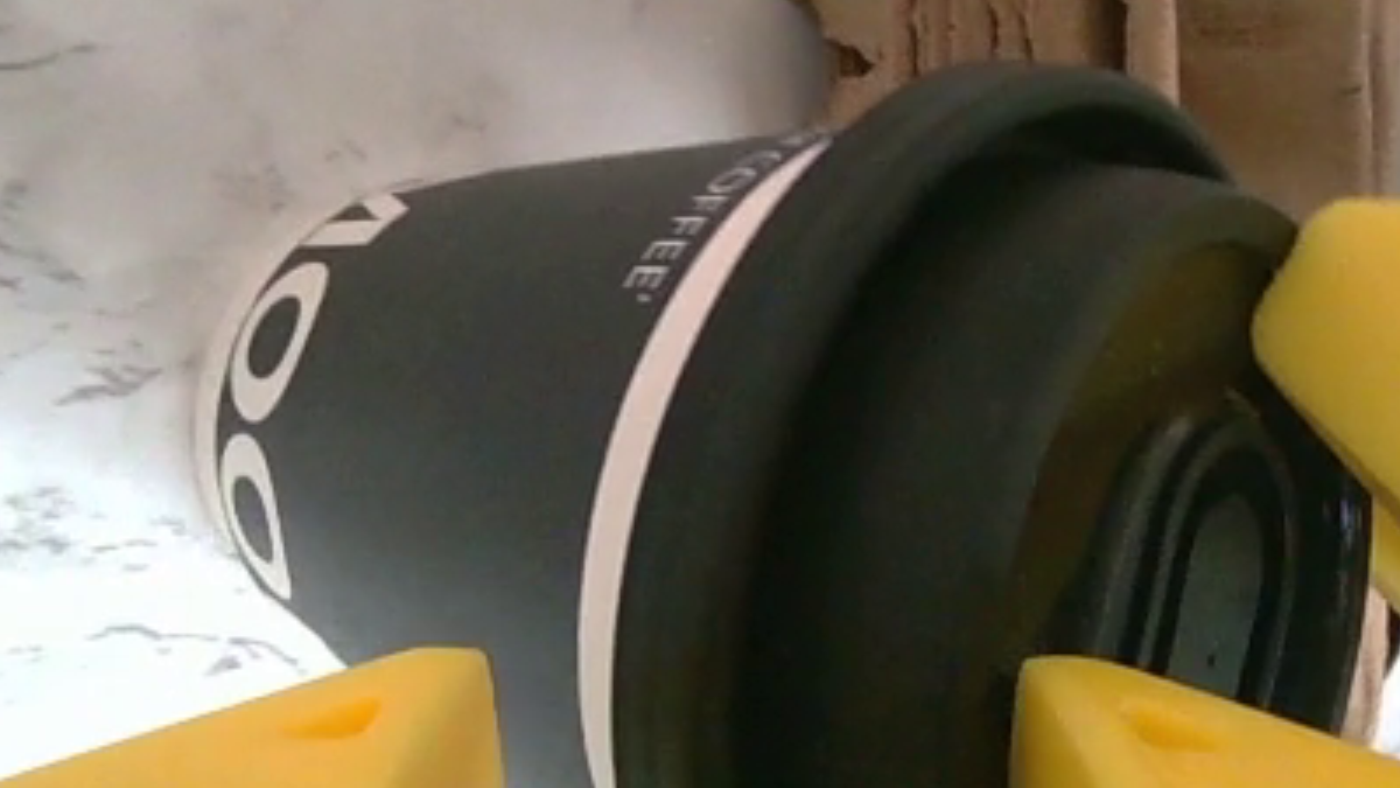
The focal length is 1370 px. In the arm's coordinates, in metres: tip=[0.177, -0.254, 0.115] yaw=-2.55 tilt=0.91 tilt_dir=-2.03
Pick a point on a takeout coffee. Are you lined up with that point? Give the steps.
Takeout coffee: pixel (533, 485)
Going straight down, the gripper lands at: (754, 728)
Error right in the image ≈ -0.002 m
Error up in the image ≈ 0.015 m
Image right, in the arm's axes = (cos(yaw), sin(yaw)) = (cos(-2.55), sin(-2.55)) = (-0.830, -0.558)
Image up, in the arm's axes = (-sin(yaw), cos(yaw)) = (0.558, -0.830)
Move = error right × image right + error up × image up = -0.002 × (-0.830, -0.558) + 0.015 × (0.558, -0.830) = (0.010, -0.011) m
Goal = tip + move = (0.177, -0.254) + (0.010, -0.011) = (0.187, -0.265) m
Length of the move = √(0.010² + (-0.011)²) = 0.015 m
Lined up (within 0.02 m)? 0.015 < 0.02, so yes
